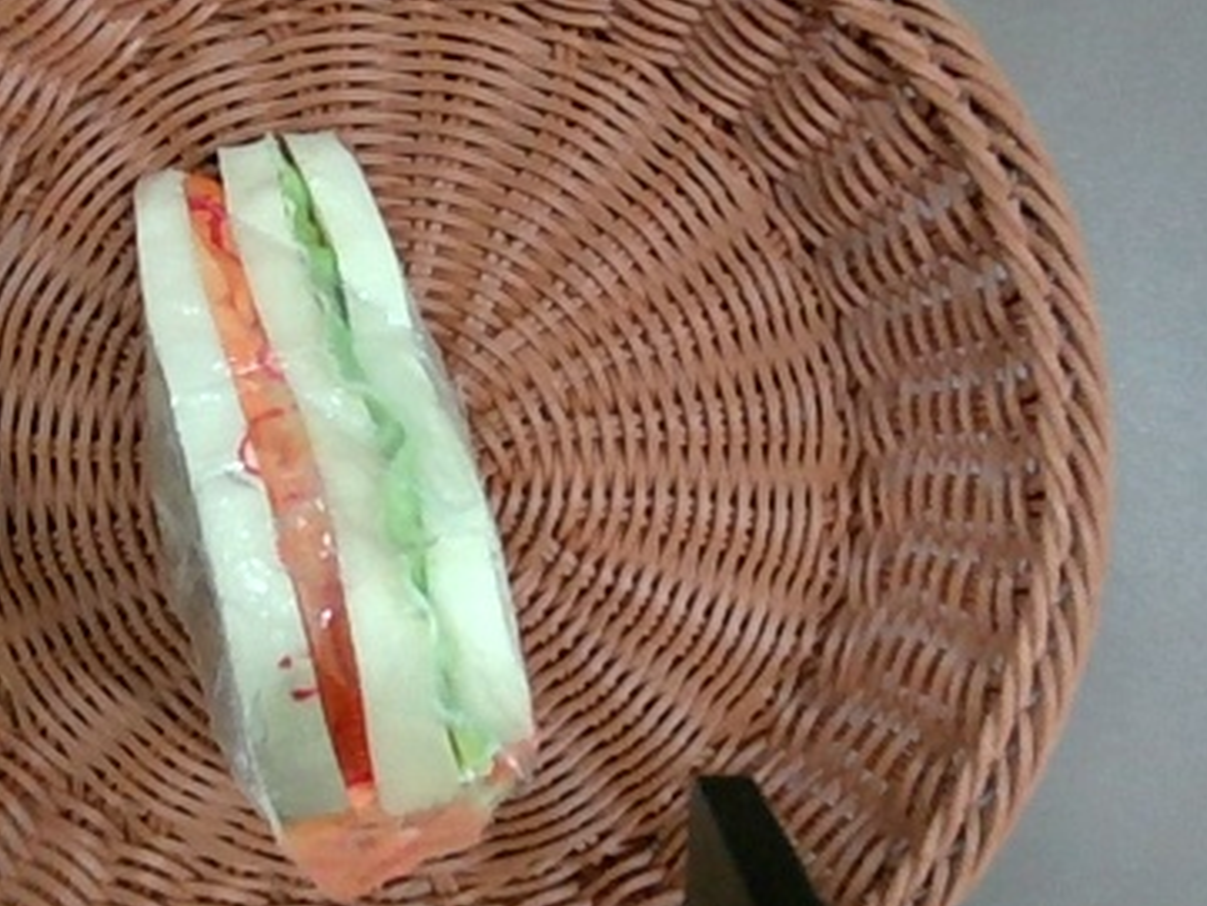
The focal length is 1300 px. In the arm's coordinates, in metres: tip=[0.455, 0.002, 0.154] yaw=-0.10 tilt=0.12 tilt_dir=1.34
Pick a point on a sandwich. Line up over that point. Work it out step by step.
Sandwich: at (325, 536)
Where the gripper would land: (332, 699)
Offset right in the picture ≈ -0.001 m
Offset up in the picture ≈ 0.023 m
Picture right, in the arm's axes = (cos(yaw), sin(yaw)) = (cos(-0.10), sin(-0.10)) = (0.995, -0.100)
Picture up, in the arm's axes = (-sin(yaw), cos(yaw)) = (0.100, 0.995)
Move = offset right × picture right + offset up × picture up = -0.001 × (0.995, -0.100) + 0.023 × (0.100, 0.995) = (0.001, 0.023) m
Goal = tip + move = (0.455, 0.002) + (0.001, 0.023) = (0.456, 0.025) m
Length of the move = √(0.001² + 0.023²) = 0.023 m
Lined up already (within 0.02 m)? 0.023 ≥ 0.02, so no
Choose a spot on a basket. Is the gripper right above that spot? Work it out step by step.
Basket: at (844, 232)
Where the gripper would land: (332, 699)
Offset right in the picture ≈ 0.113 m
Offset up in the picture ≈ 0.079 m
Picture right, in the arm's axes = (cos(yaw), sin(yaw)) = (cos(-0.10), sin(-0.10)) = (0.995, -0.100)
Picture up, in the arm's axes = (-sin(yaw), cos(yaw)) = (0.100, 0.995)
Move = offset right × picture right + offset up × picture up = 0.113 × (0.995, -0.100) + 0.079 × (0.100, 0.995) = (0.120, 0.067) m
Goal = tip + move = (0.455, 0.002) + (0.120, 0.067) = (0.575, 0.069) m
Length of the move = √(0.120² + 0.067²) = 0.137 m
Lined up (within 0.02 m)? 0.137 ≥ 0.02, so no
